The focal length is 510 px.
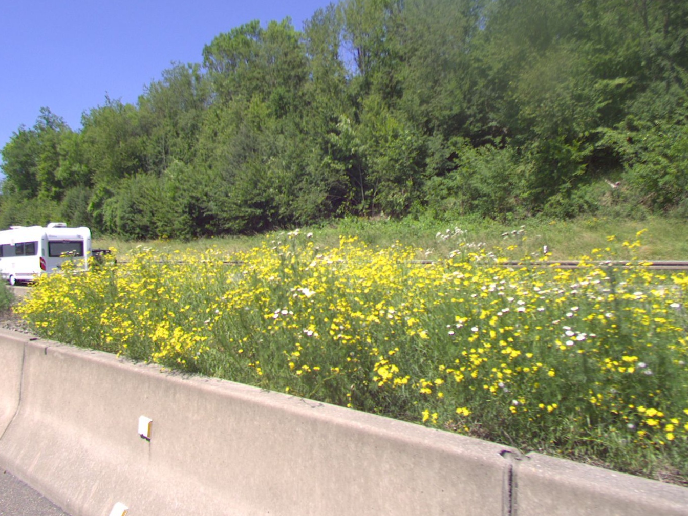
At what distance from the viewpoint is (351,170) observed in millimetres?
41347

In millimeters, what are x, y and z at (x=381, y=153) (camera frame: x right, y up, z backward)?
(2616, 7325, -36915)

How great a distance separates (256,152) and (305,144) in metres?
5.50

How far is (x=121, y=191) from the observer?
52768 mm

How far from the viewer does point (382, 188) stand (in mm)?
38757

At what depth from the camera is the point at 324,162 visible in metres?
38.0

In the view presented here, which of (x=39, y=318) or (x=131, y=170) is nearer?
(x=39, y=318)

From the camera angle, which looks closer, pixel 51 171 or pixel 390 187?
pixel 390 187

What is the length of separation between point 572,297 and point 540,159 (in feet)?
96.6

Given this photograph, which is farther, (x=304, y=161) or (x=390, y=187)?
(x=304, y=161)

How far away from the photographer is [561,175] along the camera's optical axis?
1178 inches

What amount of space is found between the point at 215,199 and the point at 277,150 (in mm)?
6510

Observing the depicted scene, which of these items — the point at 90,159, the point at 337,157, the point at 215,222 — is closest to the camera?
the point at 337,157

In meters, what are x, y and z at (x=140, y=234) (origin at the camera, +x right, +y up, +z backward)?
(-20.33, 2.28, -49.17)

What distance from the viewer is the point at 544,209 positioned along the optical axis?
95.5ft

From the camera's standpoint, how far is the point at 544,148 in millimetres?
29378

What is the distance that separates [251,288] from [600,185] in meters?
32.6

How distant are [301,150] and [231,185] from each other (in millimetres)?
6479

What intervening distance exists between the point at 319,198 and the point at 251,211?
5.25 m

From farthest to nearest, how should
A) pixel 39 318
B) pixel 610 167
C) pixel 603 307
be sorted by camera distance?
pixel 610 167 → pixel 39 318 → pixel 603 307

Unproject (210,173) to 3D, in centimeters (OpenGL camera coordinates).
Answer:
(-1243, 760, -4642)

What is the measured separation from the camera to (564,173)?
95.0 ft

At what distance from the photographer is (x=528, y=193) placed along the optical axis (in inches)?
1159
